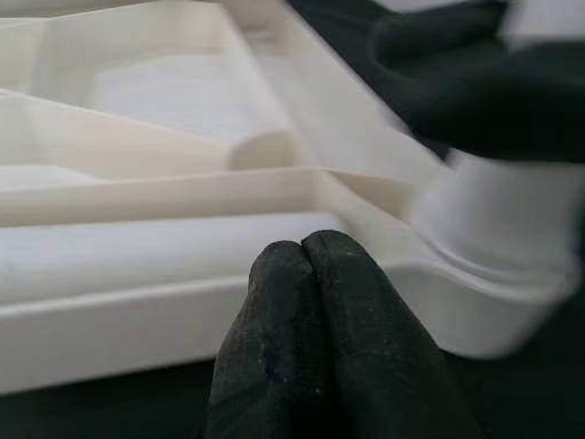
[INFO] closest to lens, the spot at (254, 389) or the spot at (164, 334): The spot at (254, 389)
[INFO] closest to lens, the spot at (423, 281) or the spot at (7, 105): The spot at (423, 281)
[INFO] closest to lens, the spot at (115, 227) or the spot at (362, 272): The spot at (362, 272)
